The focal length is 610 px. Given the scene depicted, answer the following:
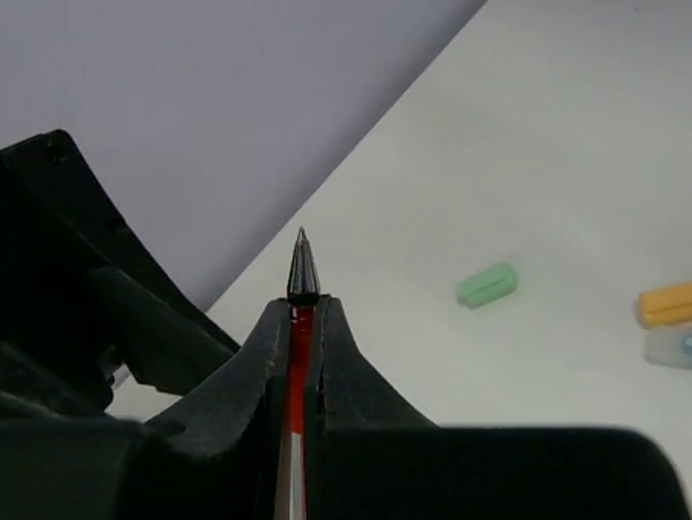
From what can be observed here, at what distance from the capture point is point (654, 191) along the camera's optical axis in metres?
0.431

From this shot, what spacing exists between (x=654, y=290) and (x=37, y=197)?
352mm

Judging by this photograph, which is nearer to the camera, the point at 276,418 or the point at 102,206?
the point at 276,418

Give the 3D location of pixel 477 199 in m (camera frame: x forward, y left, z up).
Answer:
(0.527, -0.114, 0.053)

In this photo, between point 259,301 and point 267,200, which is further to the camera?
point 267,200

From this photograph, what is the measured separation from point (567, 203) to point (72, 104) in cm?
44.4

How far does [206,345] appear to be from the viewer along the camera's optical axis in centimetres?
18.9

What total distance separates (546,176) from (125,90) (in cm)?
39.0

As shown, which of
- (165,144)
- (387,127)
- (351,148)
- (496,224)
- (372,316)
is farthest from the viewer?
(351,148)

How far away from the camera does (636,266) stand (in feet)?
1.353

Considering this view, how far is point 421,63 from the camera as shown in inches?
27.23

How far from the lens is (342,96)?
0.667m

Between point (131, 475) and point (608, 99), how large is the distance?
0.535 meters

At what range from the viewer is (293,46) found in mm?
612

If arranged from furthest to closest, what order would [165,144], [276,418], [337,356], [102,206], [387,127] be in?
[387,127] → [165,144] → [102,206] → [337,356] → [276,418]

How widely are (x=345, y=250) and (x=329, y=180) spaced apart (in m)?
0.110

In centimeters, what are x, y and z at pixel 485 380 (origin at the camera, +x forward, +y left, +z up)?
(43.9, -10.0, -8.6)

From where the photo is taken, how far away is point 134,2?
0.525 m

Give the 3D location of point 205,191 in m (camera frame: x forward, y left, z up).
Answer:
(0.648, 0.153, 0.075)

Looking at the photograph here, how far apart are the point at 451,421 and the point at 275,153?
36.0cm

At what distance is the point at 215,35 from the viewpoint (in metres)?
0.572

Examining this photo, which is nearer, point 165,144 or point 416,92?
point 165,144

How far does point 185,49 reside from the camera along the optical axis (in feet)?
1.855
